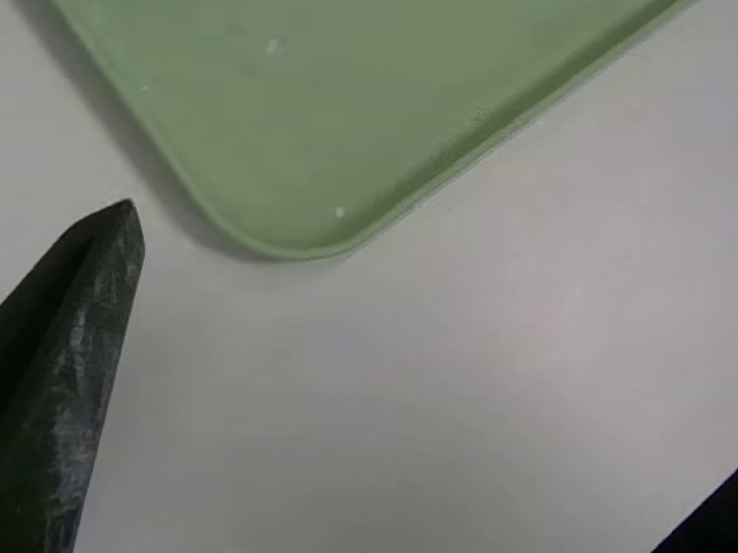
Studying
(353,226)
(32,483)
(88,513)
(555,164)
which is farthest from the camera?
(555,164)

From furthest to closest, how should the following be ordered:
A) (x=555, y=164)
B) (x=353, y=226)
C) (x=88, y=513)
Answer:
(x=555, y=164)
(x=353, y=226)
(x=88, y=513)

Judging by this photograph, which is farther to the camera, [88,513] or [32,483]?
[88,513]

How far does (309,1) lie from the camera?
259mm

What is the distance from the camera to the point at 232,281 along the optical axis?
9.89 inches

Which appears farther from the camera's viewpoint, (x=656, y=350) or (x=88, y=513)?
(x=656, y=350)

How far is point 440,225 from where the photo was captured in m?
0.27

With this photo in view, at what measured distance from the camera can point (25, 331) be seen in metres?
0.09

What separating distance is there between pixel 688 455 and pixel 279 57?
0.19m

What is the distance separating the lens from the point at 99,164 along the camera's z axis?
9.59 inches

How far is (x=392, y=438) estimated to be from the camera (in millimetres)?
261

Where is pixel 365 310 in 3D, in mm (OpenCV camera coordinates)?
(-1, 10, 261)

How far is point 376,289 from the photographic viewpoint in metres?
0.26

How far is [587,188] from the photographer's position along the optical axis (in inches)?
11.09

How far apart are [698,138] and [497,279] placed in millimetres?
91

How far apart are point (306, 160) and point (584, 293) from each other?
10.1 centimetres

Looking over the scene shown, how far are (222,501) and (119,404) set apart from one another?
4.0cm

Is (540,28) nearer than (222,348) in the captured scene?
No

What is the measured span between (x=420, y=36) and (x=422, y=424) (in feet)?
0.40

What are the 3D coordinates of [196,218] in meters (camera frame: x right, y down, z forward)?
(-0.050, -0.017, 0.250)

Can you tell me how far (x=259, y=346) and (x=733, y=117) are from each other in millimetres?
184

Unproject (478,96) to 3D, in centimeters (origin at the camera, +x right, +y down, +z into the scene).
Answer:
(3.5, -5.7, 27.2)

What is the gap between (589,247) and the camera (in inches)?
11.06
